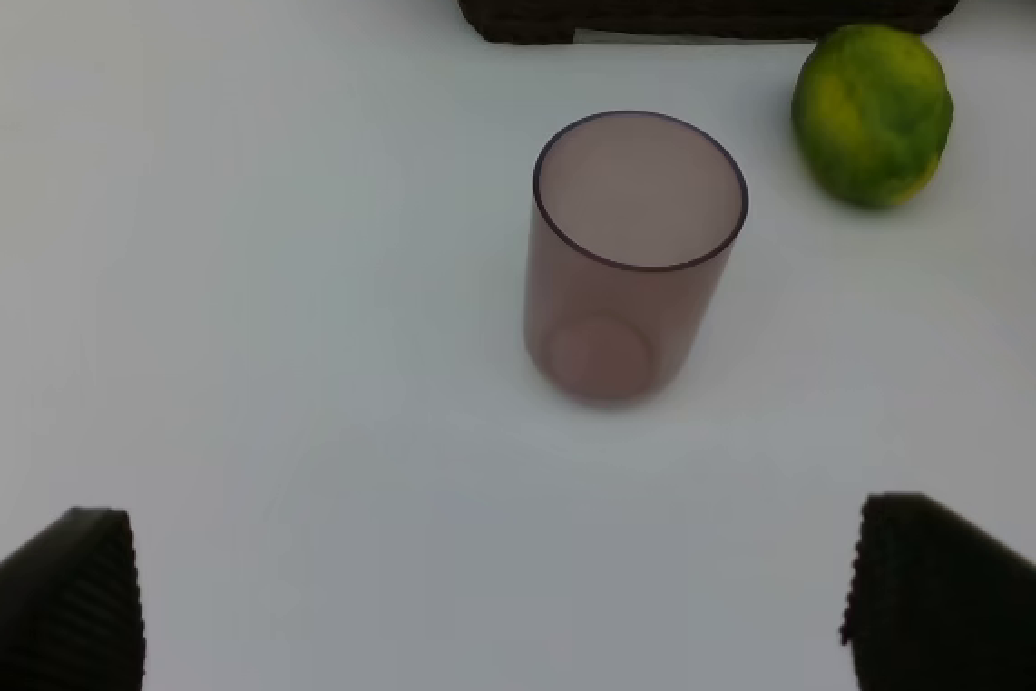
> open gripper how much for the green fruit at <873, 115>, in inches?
about 2.5 in
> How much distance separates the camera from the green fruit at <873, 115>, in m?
about 0.430 m
